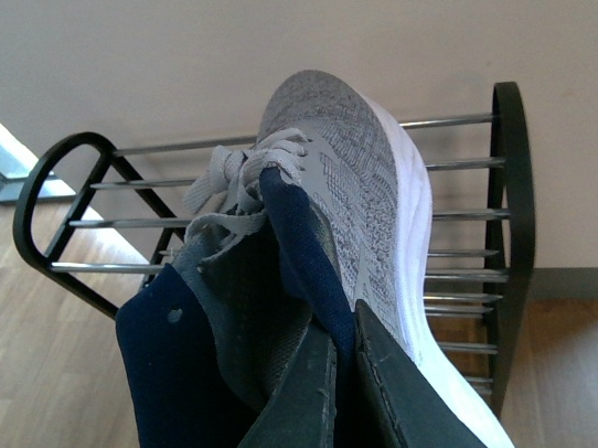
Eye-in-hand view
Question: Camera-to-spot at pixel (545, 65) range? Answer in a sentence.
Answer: As far as I can tell, the spot at pixel (545, 65) is 414 mm from the camera.

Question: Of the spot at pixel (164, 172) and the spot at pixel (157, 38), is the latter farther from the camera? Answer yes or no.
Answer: No.

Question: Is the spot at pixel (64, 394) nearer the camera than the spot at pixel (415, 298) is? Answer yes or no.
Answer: No.

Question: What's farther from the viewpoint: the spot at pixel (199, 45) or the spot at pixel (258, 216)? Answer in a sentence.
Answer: Depth comparison of the spot at pixel (199, 45) and the spot at pixel (258, 216): the farther is the spot at pixel (199, 45).

